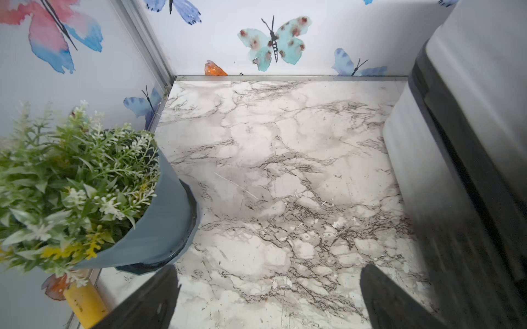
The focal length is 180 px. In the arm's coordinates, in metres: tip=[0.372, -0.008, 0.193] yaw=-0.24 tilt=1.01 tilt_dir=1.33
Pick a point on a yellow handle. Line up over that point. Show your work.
Yellow handle: pixel (83, 297)
Going straight down, the gripper lands at: (267, 279)
Gap right in the image ≈ -0.222 m
Gap up in the image ≈ -0.017 m
Image right, in the arm's axes = (cos(yaw), sin(yaw)) = (cos(-0.24), sin(-0.24)) = (0.971, -0.238)
Image up, in the arm's axes = (-sin(yaw), cos(yaw)) = (0.238, 0.971)
Move = gap right × image right + gap up × image up = -0.222 × (0.971, -0.238) + (-0.017) × (0.238, 0.971) = (-0.220, 0.036) m
New position = tip + move = (0.372, -0.008) + (-0.220, 0.036) = (0.152, 0.028) m
Distance to move = √((-0.220)² + 0.036²) = 0.223 m
Lined up before moving (within 0.02 m)? 0.223 ≥ 0.02, so no
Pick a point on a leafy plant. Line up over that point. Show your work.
Leafy plant: pixel (79, 174)
Going straight down, the gripper lands at: (267, 279)
Gap right in the image ≈ -0.156 m
Gap up in the image ≈ 0.070 m
Image right, in the arm's axes = (cos(yaw), sin(yaw)) = (cos(-0.24), sin(-0.24)) = (0.971, -0.238)
Image up, in the arm's axes = (-sin(yaw), cos(yaw)) = (0.238, 0.971)
Move = gap right × image right + gap up × image up = -0.156 × (0.971, -0.238) + 0.070 × (0.238, 0.971) = (-0.135, 0.105) m
New position = tip + move = (0.372, -0.008) + (-0.135, 0.105) = (0.237, 0.097) m
Distance to move = √((-0.135)² + 0.105²) = 0.171 m
Lined up before moving (within 0.02 m)? 0.171 ≥ 0.02, so no
